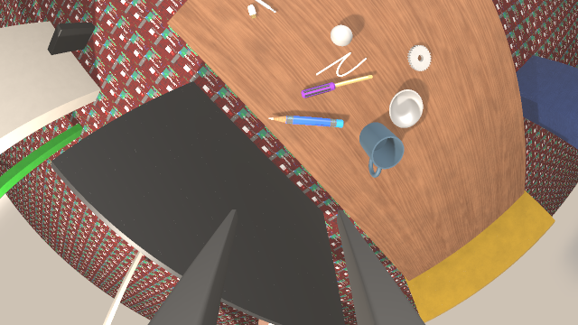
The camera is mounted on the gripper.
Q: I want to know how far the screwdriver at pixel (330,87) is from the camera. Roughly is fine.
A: 40 cm
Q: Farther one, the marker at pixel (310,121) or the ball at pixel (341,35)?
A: the marker
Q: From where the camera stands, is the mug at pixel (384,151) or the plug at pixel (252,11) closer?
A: the plug
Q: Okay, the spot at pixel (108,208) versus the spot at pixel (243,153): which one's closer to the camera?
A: the spot at pixel (108,208)
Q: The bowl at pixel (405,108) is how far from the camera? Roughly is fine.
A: 43 cm
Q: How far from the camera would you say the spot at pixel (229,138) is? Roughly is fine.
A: 108 cm
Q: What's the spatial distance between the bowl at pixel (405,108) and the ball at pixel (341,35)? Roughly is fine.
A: 21 cm
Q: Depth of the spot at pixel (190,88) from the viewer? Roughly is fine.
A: 103 cm
